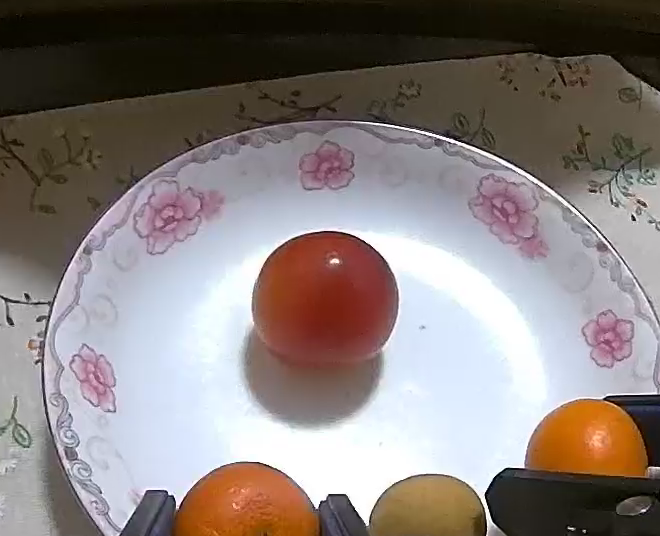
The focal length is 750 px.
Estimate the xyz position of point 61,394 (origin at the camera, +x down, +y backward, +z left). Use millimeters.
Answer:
(32, -181, 69)

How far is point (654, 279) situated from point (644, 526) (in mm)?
179

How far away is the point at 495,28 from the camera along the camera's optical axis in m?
0.29

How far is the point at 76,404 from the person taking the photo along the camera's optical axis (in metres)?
0.18

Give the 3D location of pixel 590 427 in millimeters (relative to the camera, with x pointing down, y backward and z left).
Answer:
(37, -168, -63)

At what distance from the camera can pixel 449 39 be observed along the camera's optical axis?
0.28 metres

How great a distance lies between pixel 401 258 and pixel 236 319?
6.2 centimetres

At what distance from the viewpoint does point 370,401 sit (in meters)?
0.22

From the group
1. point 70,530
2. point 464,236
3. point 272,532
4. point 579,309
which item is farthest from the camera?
point 464,236

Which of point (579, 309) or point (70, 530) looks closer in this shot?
point (70, 530)

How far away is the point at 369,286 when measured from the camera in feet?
0.68

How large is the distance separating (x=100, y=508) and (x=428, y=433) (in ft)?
0.33

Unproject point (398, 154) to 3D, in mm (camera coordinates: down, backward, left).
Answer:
(-41, -265, -25)

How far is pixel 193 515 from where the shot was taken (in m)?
0.14

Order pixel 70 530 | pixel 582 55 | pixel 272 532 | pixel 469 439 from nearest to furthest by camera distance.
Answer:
1. pixel 272 532
2. pixel 70 530
3. pixel 469 439
4. pixel 582 55

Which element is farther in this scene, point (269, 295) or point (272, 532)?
point (269, 295)

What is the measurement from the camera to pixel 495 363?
0.774ft

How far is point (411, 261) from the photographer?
25.8 cm

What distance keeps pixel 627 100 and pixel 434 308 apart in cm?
13.8

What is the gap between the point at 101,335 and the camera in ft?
0.68

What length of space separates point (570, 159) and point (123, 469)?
9.00 inches

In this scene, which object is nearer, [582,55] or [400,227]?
[400,227]

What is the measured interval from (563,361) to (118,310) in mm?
141
